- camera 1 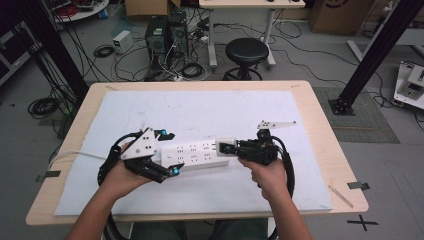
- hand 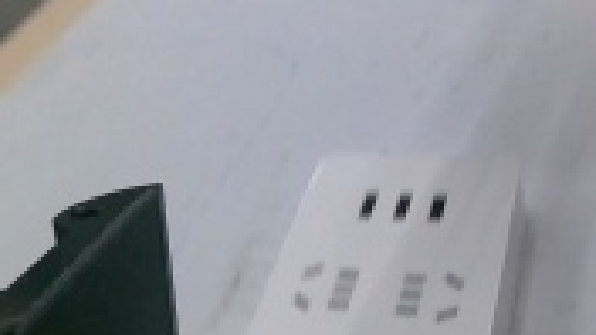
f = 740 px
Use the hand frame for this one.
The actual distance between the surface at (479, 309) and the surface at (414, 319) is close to 2 cm.
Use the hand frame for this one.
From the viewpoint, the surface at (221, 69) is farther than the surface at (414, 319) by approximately 20 cm.
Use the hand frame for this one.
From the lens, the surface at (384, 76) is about 40 cm away.
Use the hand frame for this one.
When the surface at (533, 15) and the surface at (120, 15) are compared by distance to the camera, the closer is the surface at (533, 15).
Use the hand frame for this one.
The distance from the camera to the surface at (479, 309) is 24 cm.
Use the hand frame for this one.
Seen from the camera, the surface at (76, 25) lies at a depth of 54 cm.
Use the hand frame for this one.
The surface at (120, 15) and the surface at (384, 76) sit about 22 cm from each other.
